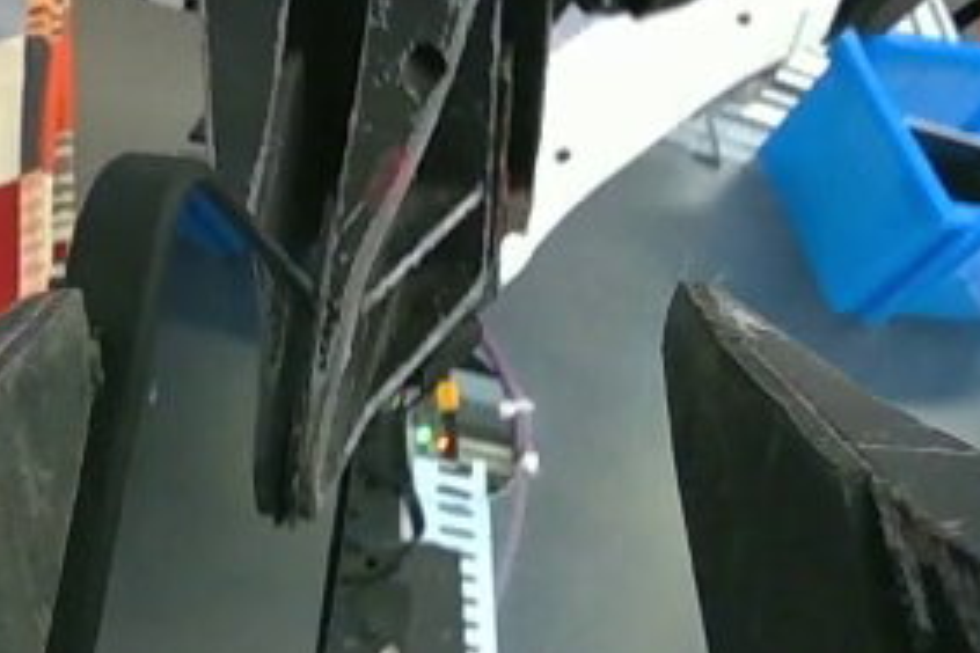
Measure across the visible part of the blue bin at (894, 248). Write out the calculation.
Actual span: about 17.8 cm
Opposite edges: (968, 316), (975, 45)
Apparent span = sqrt((975 - 968)^2 + (316 - 45)^2) = 271 px
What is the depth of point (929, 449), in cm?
9.7
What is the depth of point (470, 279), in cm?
27.7
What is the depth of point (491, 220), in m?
0.276
